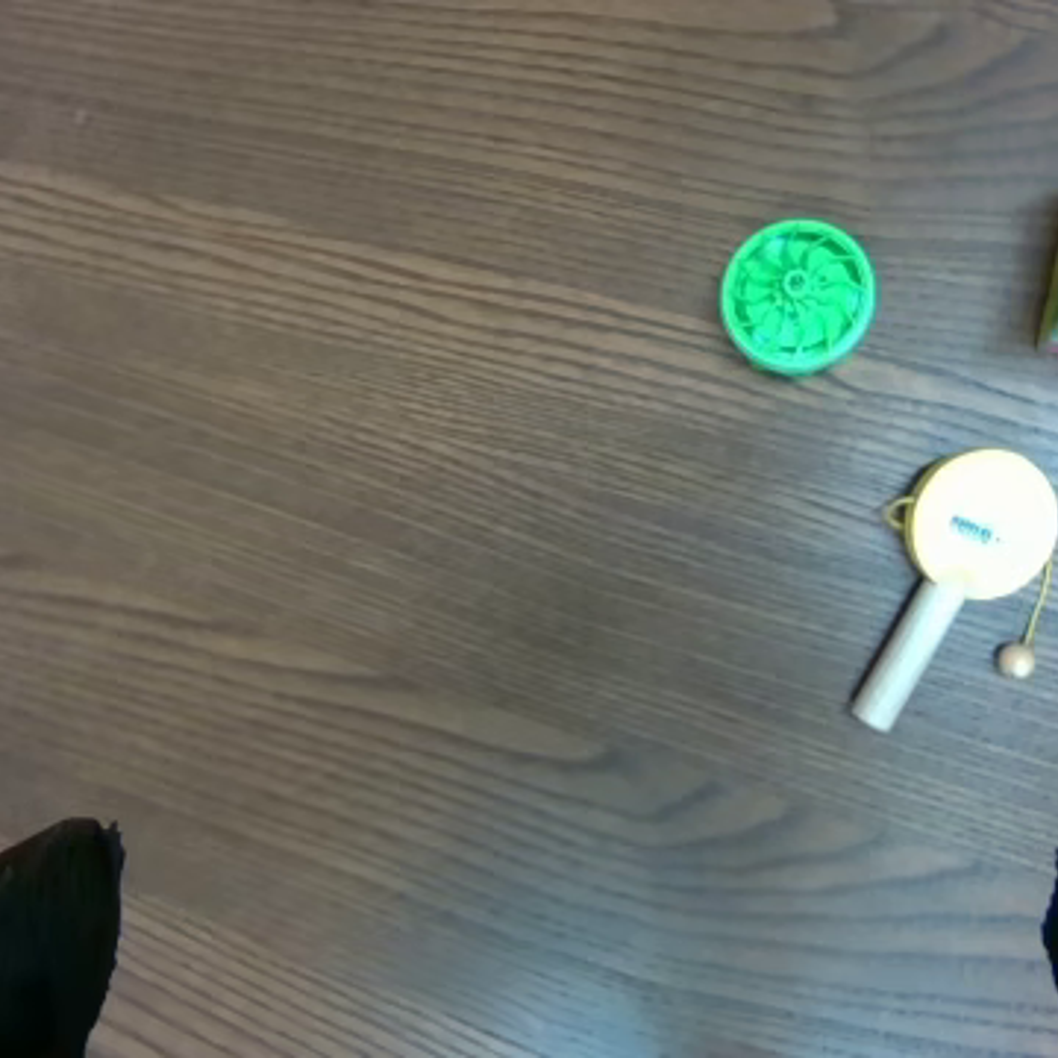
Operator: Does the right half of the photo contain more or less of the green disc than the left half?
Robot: more
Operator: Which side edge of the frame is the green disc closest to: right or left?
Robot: right
